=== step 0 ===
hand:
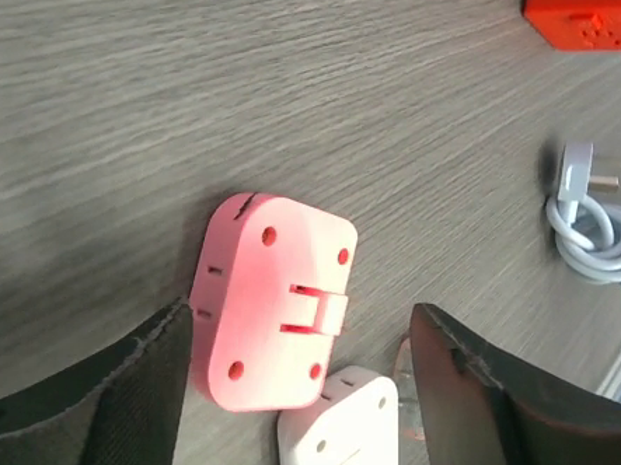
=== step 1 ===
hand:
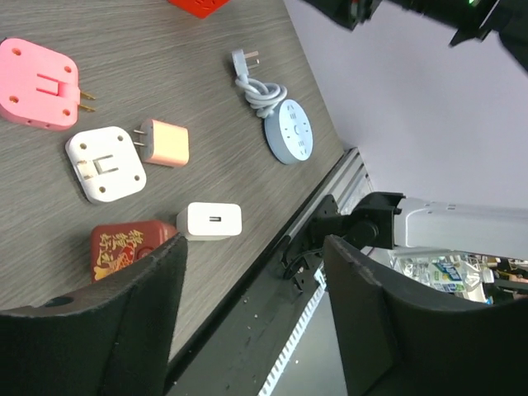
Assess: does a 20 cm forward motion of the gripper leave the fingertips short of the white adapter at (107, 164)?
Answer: No.
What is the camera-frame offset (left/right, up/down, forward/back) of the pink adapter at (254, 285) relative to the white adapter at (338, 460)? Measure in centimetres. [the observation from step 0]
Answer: 2.6 cm to the left / 6.9 cm up / 4.4 cm back.
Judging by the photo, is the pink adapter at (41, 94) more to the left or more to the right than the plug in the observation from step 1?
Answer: Left.
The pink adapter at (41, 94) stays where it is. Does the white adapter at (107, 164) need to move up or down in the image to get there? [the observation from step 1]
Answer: Up.
